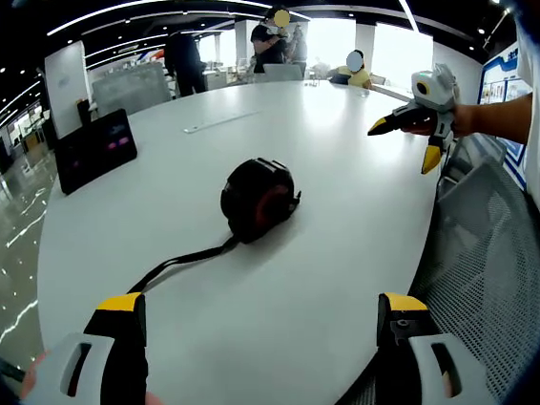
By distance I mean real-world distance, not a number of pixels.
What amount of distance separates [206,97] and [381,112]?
0.90 meters

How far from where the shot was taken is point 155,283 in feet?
0.62

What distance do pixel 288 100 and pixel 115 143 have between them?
0.71 metres

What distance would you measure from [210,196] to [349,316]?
0.25 meters

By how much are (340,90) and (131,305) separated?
1599mm

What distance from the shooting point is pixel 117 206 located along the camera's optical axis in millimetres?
281

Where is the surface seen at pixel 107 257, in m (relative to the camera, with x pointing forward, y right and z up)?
(0.205, -0.226, -0.076)

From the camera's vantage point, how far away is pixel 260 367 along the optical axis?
134 millimetres

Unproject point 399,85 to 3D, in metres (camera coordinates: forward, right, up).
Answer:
(3.549, 3.150, 2.850)

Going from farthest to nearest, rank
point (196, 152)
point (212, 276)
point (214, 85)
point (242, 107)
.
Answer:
point (214, 85), point (242, 107), point (196, 152), point (212, 276)

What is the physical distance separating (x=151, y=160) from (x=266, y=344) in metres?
0.43

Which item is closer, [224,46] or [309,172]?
[309,172]

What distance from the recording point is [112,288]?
17.2 centimetres

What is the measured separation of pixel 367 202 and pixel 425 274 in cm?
14.9

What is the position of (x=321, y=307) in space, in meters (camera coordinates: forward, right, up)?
(0.177, 0.051, -0.104)

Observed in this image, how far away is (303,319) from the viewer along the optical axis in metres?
0.17

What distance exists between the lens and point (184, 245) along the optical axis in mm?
232

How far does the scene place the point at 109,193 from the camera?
0.31 meters

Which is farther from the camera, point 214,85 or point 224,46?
point 224,46

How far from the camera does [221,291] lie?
7.42 inches

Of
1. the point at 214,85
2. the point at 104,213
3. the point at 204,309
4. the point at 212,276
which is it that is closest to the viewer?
the point at 204,309

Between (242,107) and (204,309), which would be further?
(242,107)

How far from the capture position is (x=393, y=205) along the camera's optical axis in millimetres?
293
